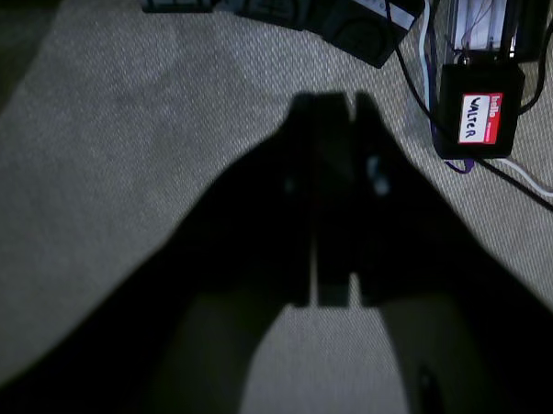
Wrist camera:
To grasp the black labelled box, what opening width is needed?
Options: 9.9 centimeters | 16.7 centimeters

9.9 centimeters

Depth reading at the black labelled box?
Options: 29.6 centimeters | 275.2 centimeters | 62.3 centimeters | 130.9 centimeters

62.3 centimeters

